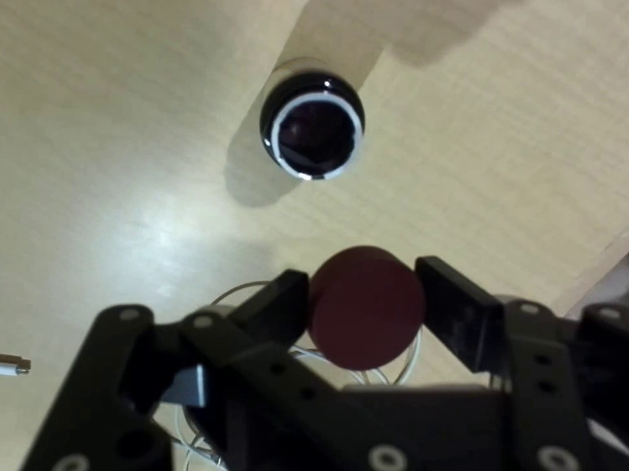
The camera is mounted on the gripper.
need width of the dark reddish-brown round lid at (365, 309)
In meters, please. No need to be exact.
Roughly 0.04 meters
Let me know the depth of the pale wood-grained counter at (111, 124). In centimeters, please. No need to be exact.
Roughly 28 centimeters
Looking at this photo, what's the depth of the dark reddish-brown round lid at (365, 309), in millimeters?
Roughly 156 millimeters
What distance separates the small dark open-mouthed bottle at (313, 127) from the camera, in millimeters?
Roughly 196 millimeters
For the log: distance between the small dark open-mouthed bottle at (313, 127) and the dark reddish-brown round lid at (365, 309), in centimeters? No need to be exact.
Roughly 8 centimeters
